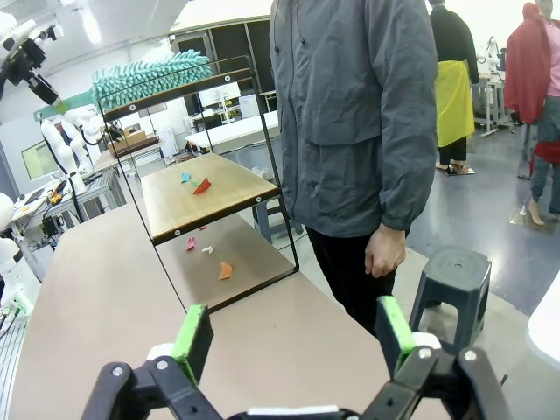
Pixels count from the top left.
The 3D distance between the spot at (260, 360) and the spot at (80, 343) comes to 0.35 metres.
The spot at (493, 295) and the spot at (523, 260) sit about 0.38 metres from each other.
Measured from the camera, the closer of the spot at (260, 360) and the spot at (493, 295) is the spot at (260, 360).
Measured point to point, the spot at (244, 42) and the spot at (138, 381) are 7.31 metres apart.
For the spot at (80, 343) versus the spot at (138, 381), closer to the camera is the spot at (138, 381).
Along the camera's viewing axis, the spot at (523, 260) is 1.42 metres out.
